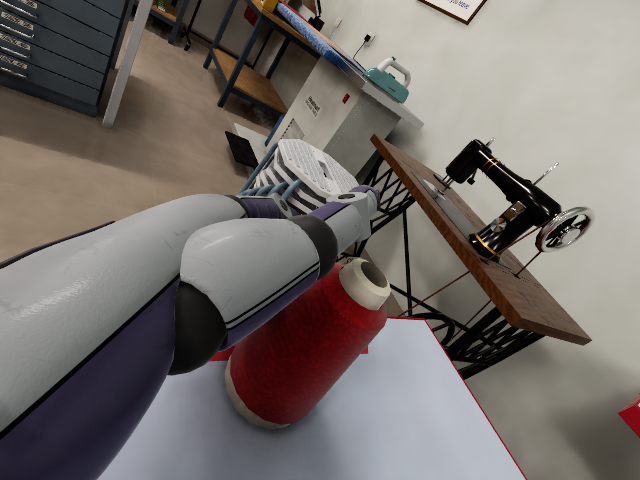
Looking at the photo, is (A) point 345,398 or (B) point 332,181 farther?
(B) point 332,181

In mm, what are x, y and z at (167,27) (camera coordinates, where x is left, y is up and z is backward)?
(1520, 2118, -3338)

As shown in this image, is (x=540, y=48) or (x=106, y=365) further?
(x=540, y=48)

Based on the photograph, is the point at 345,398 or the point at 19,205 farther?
the point at 19,205

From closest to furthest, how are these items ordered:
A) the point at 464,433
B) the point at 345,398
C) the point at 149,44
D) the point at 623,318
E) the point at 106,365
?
the point at 106,365 → the point at 345,398 → the point at 464,433 → the point at 623,318 → the point at 149,44

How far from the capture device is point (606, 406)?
1145 mm

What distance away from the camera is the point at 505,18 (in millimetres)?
1666

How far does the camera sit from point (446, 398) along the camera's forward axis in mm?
335

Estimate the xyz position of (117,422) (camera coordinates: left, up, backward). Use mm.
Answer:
(34, -30, -56)

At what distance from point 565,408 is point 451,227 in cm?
92.0

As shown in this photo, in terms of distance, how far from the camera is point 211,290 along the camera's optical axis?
0.080m

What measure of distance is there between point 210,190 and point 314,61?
182.6 cm

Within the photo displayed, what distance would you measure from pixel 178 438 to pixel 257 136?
251.3 centimetres

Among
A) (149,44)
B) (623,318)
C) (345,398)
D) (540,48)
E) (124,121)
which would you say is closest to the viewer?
(345,398)

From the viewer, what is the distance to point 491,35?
5.598 feet

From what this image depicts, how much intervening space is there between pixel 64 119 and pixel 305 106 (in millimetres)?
1218

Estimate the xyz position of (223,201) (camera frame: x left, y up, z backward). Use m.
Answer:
(0.034, 0.014, -0.119)

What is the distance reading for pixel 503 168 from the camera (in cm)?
92.6

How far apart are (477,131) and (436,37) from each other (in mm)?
719

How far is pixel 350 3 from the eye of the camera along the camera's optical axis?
2668mm

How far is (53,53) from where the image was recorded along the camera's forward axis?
1371 mm

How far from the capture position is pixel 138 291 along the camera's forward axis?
65 mm

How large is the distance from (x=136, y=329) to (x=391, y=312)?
188.5 centimetres
